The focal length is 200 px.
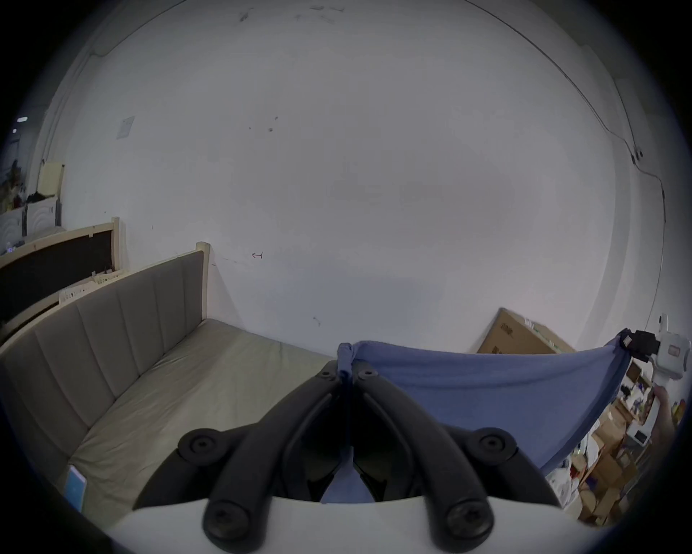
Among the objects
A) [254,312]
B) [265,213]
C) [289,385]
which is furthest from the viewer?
[254,312]

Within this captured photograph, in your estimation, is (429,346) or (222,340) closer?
(222,340)

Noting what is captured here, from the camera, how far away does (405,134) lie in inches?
27.20

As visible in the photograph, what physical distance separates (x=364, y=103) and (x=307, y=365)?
1164mm

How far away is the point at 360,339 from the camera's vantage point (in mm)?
954

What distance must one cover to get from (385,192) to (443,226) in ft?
0.942

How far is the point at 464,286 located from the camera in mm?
882

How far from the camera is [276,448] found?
44 millimetres

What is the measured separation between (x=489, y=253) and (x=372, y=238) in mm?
589

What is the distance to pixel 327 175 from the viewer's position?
747 mm

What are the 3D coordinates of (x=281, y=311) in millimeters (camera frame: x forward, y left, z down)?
(914, 302, 156)

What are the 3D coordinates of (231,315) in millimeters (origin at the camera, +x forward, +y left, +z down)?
(923, 580, 188)

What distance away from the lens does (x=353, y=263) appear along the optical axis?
2.787 feet

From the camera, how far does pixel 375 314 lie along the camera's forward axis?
917mm

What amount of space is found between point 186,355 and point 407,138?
126.8 cm

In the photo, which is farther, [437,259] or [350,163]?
[437,259]

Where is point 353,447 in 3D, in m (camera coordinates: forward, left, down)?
(0.084, -0.004, 0.090)

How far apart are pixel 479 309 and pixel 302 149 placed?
112.7 centimetres

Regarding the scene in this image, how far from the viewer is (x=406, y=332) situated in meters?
0.947

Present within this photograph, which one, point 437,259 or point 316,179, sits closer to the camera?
point 316,179

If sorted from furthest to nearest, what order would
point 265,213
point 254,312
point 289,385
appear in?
point 254,312 > point 265,213 > point 289,385

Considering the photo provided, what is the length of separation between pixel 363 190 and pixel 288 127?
422mm

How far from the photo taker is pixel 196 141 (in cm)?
67.2
